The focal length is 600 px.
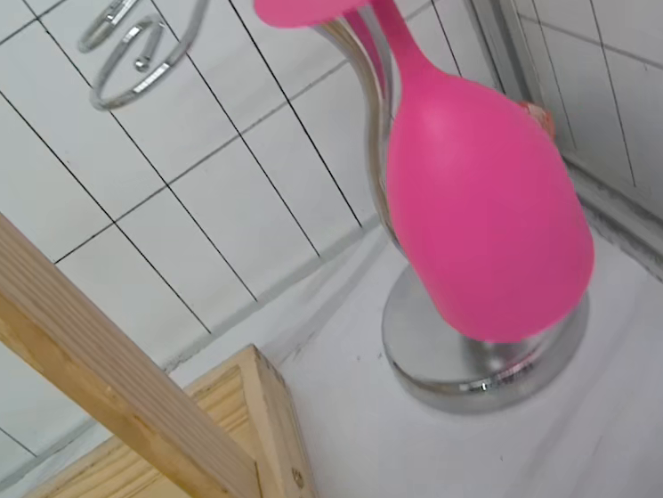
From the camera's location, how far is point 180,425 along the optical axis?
311mm

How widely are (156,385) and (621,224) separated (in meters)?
0.34

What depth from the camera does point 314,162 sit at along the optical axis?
542mm

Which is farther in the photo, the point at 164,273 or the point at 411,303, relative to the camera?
the point at 164,273

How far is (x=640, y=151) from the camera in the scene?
43.7 cm

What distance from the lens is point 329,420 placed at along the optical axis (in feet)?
1.45

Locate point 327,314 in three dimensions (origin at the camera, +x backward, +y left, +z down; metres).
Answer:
(-0.523, 0.003, 0.052)

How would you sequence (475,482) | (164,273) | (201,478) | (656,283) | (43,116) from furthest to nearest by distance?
(164,273) → (43,116) → (656,283) → (475,482) → (201,478)

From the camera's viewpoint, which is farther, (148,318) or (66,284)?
(148,318)

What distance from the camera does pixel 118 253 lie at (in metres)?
0.56

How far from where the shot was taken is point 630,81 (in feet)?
1.34

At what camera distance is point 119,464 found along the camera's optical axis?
1.533 feet

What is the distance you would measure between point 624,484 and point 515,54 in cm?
34.4

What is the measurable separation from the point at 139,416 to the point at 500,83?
1.329ft

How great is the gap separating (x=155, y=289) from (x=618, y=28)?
1.461 ft

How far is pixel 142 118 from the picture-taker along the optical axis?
50.0 centimetres

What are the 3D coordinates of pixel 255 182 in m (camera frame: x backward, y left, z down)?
(-0.544, 0.068, -0.058)
